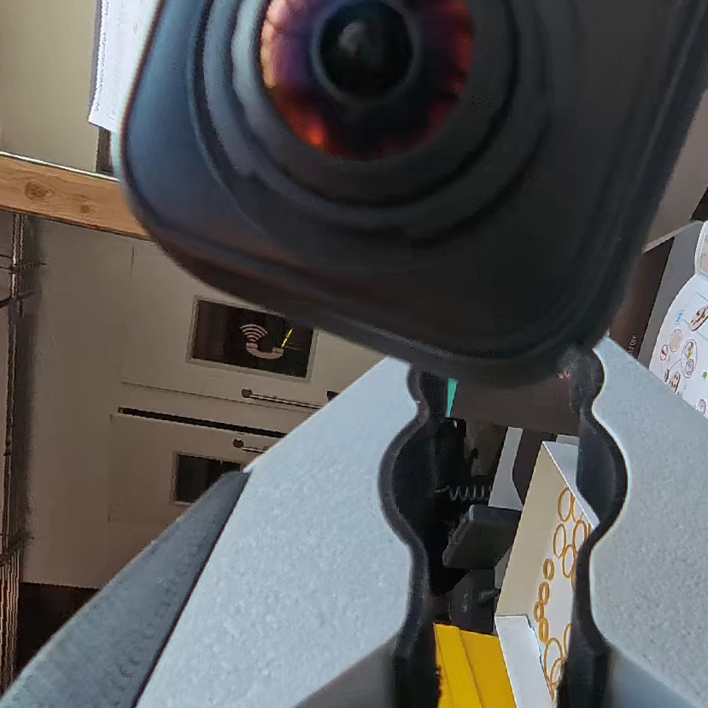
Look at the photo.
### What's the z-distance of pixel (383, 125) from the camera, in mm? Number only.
55

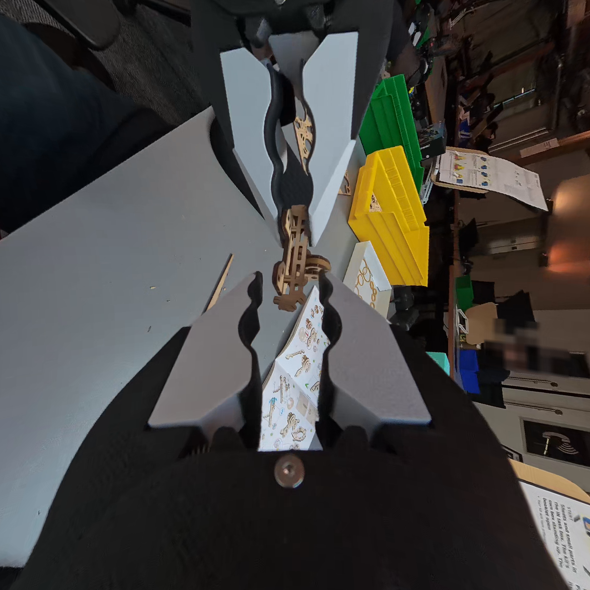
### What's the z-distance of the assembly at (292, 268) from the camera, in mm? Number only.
155

